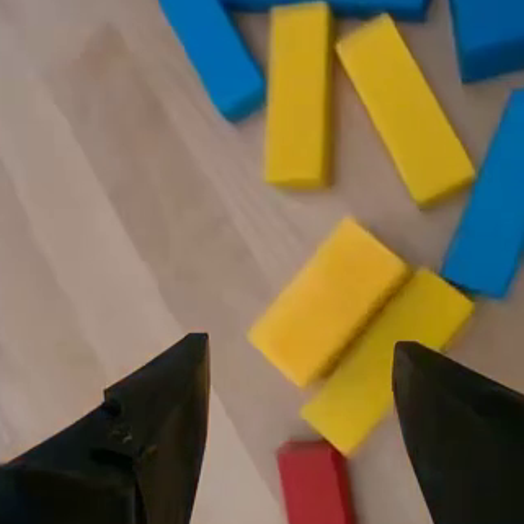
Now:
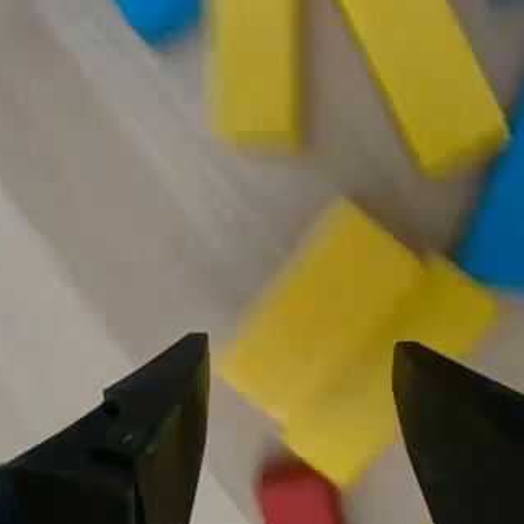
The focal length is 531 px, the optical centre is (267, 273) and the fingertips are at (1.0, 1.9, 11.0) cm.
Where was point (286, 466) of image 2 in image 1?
[305, 440]
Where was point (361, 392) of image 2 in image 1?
[364, 368]
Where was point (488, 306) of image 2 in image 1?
[466, 301]
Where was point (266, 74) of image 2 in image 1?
[304, 138]
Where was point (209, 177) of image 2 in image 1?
[261, 210]
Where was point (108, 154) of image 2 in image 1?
[193, 194]
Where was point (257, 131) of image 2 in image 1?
[296, 178]
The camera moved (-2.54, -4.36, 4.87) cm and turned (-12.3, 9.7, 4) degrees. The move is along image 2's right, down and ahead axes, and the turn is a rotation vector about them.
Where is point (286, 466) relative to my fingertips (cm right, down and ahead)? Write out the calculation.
Match in image 1: (305, 440)
Lens distortion: small
Corrected for the turn = (305, 440) rotated by (12.3, -9.7, -4) degrees = (222, 321)
Disparity in y = 321 − 466 = -145 px
Pixels from centre = 321 − 273 = 48 px
Depth = (focal length × move down − pixels from centre × move ahead) ÷ disparity = (531 × (-4.36) − 48 × 4.87) ÷ (-145) = (-2315.16 − 233.76) ÷ (-145) = -2548.92 ÷ (-145) = 17.6 cm
Right of the camera = (x − centre x) × depth ÷ focal length = (286 − 267) × 17.6 ÷ 531 = 0.6 cm
Down from the camera = (y − centre y) × depth ÷ focal length = (466 − 273) × 17.6 ÷ 531 = 6.4 cm
Offset = (right, down, depth) − fingertips = (0.6, 6.4, 17.6) − (1.0, 1.9, 11.0) = (-0.4, 4.5, 6.6) cm
Would the fingertips close on that exact spot? no
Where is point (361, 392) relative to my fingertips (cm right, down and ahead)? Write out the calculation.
Match in image 1: (364, 368)
Lens distortion: small
Corrected for the turn = (364, 368) rotated by (12.3, -9.7, -4) degrees = (274, 249)
Disparity in y = 249 − 392 = -143 px
Pixels from centre = 249 − 273 = -24 px
Depth = (focal length × move down − pixels from centre × move ahead) ÷ disparity = (531 × (-4.36) − (-24) × 4.87) ÷ (-143) = (-2315.16 − (-116.88)) ÷ (-143) = -2198.28 ÷ (-143) = 15.4 cm
Right of the camera = (x − centre x) × depth ÷ focal length = (361 − 267) × 15.4 ÷ 531 = 2.7 cm
Down from the camera = (y − centre y) × depth ÷ focal length = (392 − 273) × 15.4 ÷ 531 = 3.5 cm
Offset = (right, down, depth) − fingertips = (2.7, 3.5, 15.4) − (1.0, 1.9, 11.0) = (1.7, 1.6, 4.4) cm
Would the fingertips close on that exact spot? no
